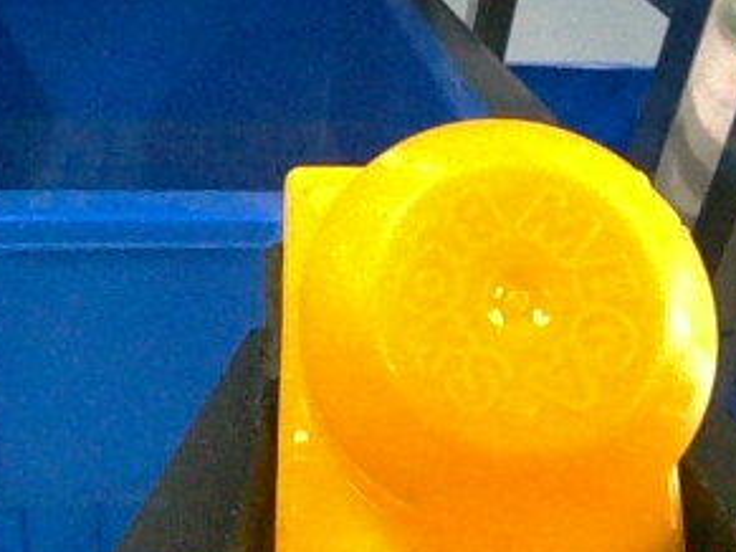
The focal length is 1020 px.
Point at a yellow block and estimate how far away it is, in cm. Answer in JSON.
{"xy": [496, 307], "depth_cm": 6.8}
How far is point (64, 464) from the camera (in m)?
0.465
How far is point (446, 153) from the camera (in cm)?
7.4
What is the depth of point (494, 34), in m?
1.294
